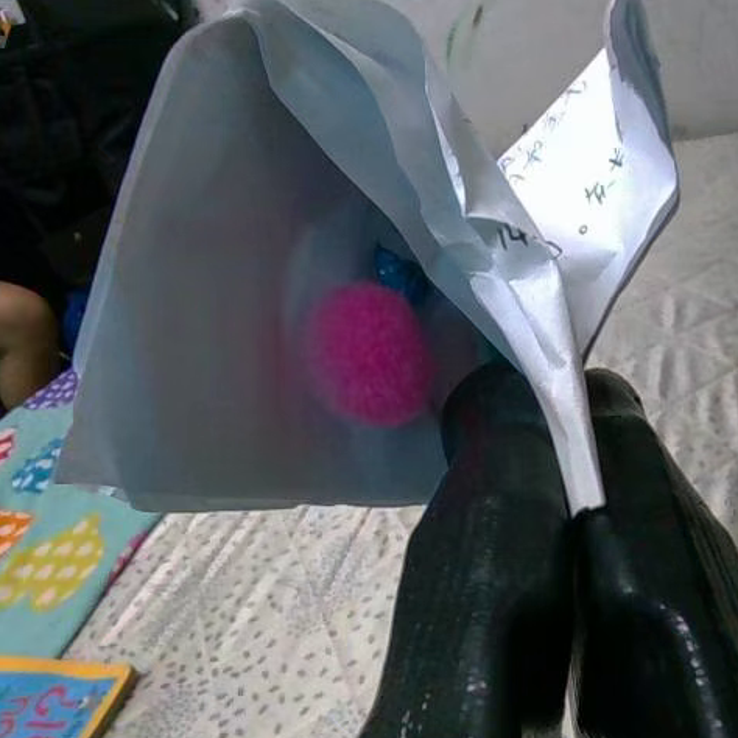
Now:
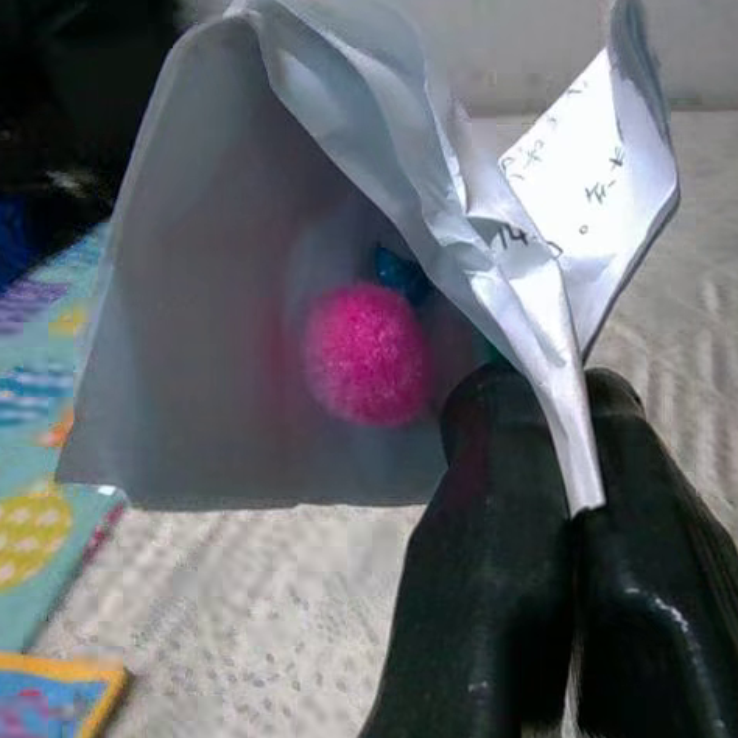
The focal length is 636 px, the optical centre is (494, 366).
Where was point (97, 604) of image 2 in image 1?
[116, 618]
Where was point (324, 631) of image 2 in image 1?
[293, 629]
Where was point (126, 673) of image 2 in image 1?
[134, 672]
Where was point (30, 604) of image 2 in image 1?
[66, 620]
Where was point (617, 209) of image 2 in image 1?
moved
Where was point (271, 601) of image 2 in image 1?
[255, 607]
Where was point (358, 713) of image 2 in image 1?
[313, 696]
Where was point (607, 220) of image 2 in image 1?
moved
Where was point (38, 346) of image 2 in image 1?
hidden
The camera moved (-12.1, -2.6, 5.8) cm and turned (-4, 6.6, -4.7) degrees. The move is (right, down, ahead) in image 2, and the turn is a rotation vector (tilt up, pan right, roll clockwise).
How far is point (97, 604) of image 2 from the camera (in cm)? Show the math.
Same point in image 1: (116, 618)
Lens distortion: small
Corrected for the turn = (116, 618) rotated by (4, -6.6, 4.7) degrees = (1, 550)
Disparity in x = 1 - 97 = -96 px
Pixels from centre = 1 - 494 = -493 px
Depth = (focal length · move right - pixels from centre · move ahead) / disparity = (636 · (-12.1) - (-493) · 5.8) / (-96) = (-7695.6 - (-2859.4)) / (-96) = -4836.2 / (-96) = 50.4 cm
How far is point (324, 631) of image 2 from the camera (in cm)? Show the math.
Same point in image 1: (293, 629)
Lens distortion: small
Corrected for the turn = (293, 629) rotated by (4, -6.6, 4.7) degrees = (196, 569)
Disparity in x = 196 - 324 = -128 px
Pixels from centre = 196 - 494 = -298 px
Depth = (focal length · move right - pixels from centre · move ahead) / disparity = (636 · (-12.1) - (-298) · 5.8) / (-128) = (-7695.6 - (-1728.4)) / (-128) = -5967.2 / (-128) = 46.6 cm
